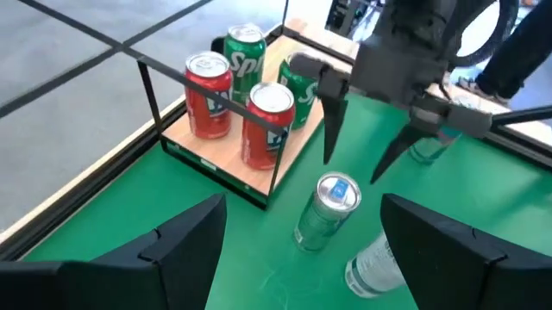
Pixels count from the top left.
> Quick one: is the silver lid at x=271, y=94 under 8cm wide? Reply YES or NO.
YES
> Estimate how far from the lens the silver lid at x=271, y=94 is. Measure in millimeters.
The silver lid at x=271, y=94 sits about 356mm away.
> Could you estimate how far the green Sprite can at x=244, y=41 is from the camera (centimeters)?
That's 42cm.
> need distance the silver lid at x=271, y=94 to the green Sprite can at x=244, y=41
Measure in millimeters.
Around 119mm.
